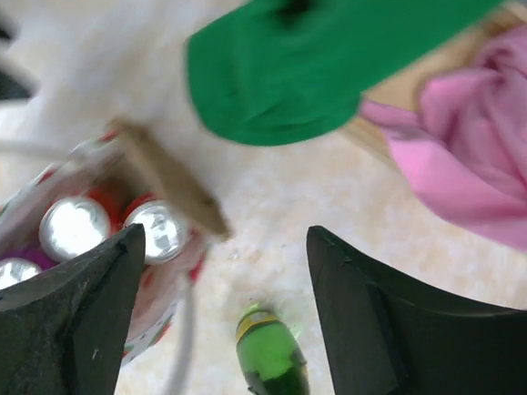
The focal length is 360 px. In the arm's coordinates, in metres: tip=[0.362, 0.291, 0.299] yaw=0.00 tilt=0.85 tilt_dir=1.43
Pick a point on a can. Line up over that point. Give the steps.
Can: pixel (5, 272)
Where the gripper would land: (193, 191)
Error right in the picture ≈ -0.159 m
Error up in the picture ≈ -0.063 m
Picture right, in the arm's axes = (cos(yaw), sin(yaw)) = (cos(0.00), sin(0.00)) = (1.000, 0.000)
Picture up, in the arm's axes = (-sin(yaw), cos(yaw)) = (0.000, 1.000)
Move = error right * picture right + error up * picture up = -0.159 * (1.000, 0.000) + (-0.063) * (0.000, 1.000) = (-0.159, -0.063) m
Target = tip + move = (0.362, 0.291) + (-0.159, -0.063) = (0.203, 0.228) m
Length of the move = sqrt((-0.159)^2 + (-0.063)^2) = 0.171 m
Lined up before the move (within 0.02 m)? 0.171 >= 0.02, so no
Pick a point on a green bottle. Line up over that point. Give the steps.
Green bottle: pixel (273, 363)
Where the gripper would land: (193, 191)
Error right in the picture ≈ 0.075 m
Error up in the picture ≈ -0.166 m
Picture right, in the arm's axes = (cos(yaw), sin(yaw)) = (cos(0.00), sin(0.00)) = (1.000, 0.000)
Picture up, in the arm's axes = (-sin(yaw), cos(yaw)) = (0.000, 1.000)
Move = error right * picture right + error up * picture up = 0.075 * (1.000, 0.000) + (-0.166) * (0.000, 1.000) = (0.075, -0.166) m
Target = tip + move = (0.362, 0.291) + (0.075, -0.166) = (0.437, 0.125) m
Length of the move = sqrt(0.075^2 + (-0.166)^2) = 0.182 m
Lined up before the move (within 0.02 m)? 0.182 >= 0.02, so no
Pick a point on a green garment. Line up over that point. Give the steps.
Green garment: pixel (277, 78)
Where the gripper would land: (193, 191)
Error right in the picture ≈ 0.084 m
Error up in the picture ≈ 0.117 m
Picture right, in the arm's axes = (cos(yaw), sin(yaw)) = (cos(0.00), sin(0.00)) = (1.000, 0.000)
Picture up, in the arm's axes = (-sin(yaw), cos(yaw)) = (0.000, 1.000)
Move = error right * picture right + error up * picture up = 0.084 * (1.000, 0.000) + 0.117 * (0.000, 1.000) = (0.084, 0.117) m
Target = tip + move = (0.362, 0.291) + (0.084, 0.117) = (0.446, 0.408) m
Length of the move = sqrt(0.084^2 + 0.117^2) = 0.144 m
Lined up before the move (within 0.02 m)? 0.144 >= 0.02, so no
